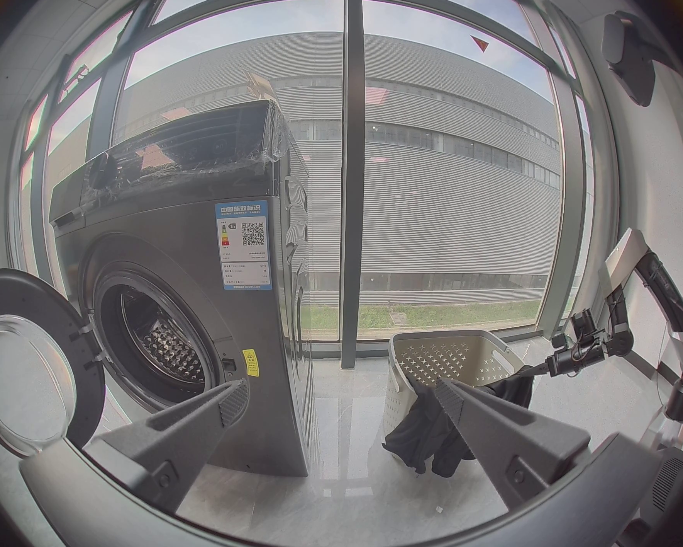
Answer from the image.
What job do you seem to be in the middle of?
Handling laundry, probably loading the washing machine.
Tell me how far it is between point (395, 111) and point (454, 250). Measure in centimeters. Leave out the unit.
72
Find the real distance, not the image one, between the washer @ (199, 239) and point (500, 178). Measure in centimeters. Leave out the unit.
130
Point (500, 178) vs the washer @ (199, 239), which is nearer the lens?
washer @ (199, 239)
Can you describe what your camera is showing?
I see a dark front-loading washing machine with its door open, next to a light-coloured laundry basket with dark cloth hanging over its edge and another robot arm reaching towards it, in front of large windows facing a grey building.
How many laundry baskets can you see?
There is one laundry basket.
